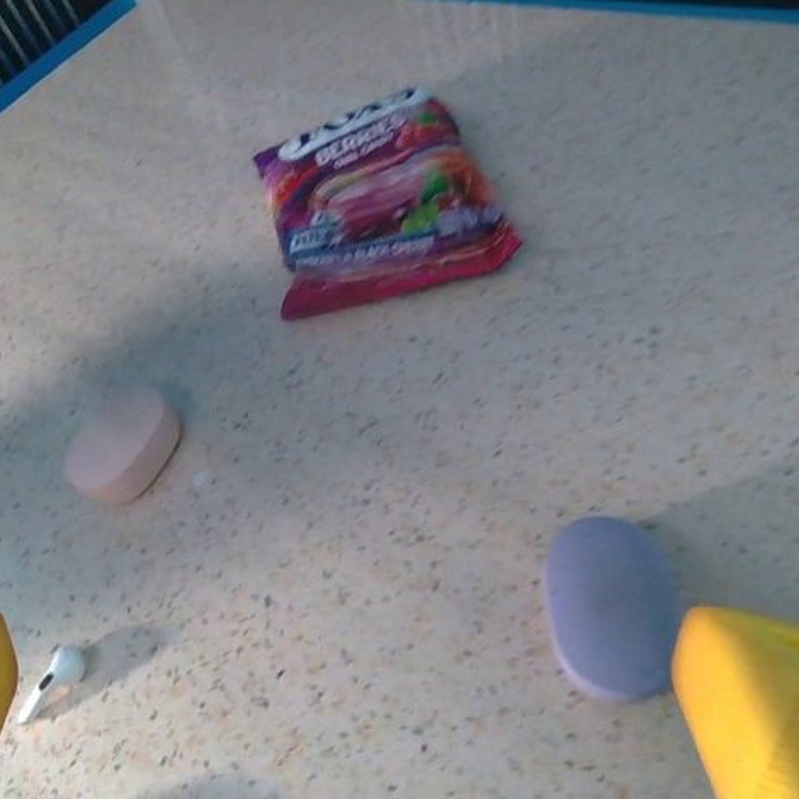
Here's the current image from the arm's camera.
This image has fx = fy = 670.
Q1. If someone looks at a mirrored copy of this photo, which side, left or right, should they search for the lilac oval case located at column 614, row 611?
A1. Left.

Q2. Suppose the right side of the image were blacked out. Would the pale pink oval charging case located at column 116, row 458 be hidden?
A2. No.

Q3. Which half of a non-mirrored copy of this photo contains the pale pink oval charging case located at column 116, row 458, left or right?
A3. Left.

